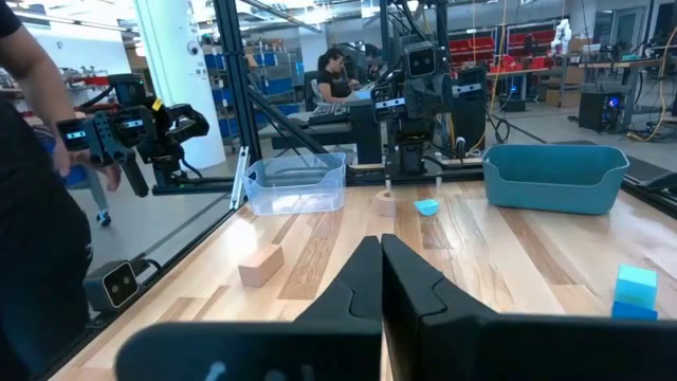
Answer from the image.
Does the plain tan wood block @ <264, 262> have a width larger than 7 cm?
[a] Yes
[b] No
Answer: b
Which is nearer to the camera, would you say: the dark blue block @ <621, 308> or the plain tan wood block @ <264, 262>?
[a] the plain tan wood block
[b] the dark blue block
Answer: b
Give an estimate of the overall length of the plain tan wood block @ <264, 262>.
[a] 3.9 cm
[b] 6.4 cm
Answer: b
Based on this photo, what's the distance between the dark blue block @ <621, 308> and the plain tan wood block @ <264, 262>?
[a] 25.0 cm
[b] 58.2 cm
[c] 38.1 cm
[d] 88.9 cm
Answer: c
